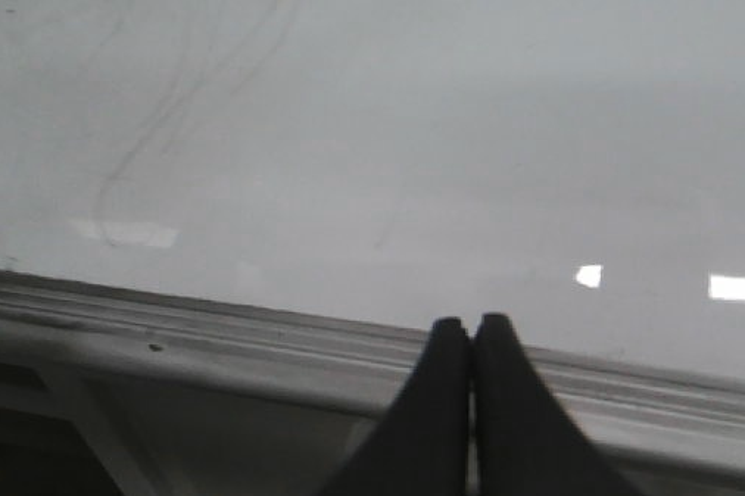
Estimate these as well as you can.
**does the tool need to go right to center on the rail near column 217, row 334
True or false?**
false

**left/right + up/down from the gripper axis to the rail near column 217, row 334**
0.060 m left; 0.025 m down

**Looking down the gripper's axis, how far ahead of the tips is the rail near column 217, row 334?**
0.048 m

